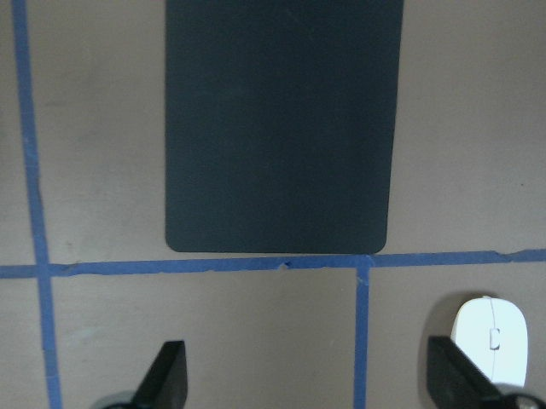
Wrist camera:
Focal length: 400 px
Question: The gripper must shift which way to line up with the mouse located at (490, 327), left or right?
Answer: right

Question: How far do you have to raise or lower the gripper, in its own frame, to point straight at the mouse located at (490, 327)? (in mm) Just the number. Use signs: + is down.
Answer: 47

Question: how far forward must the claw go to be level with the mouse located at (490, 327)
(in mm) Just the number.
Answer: 127

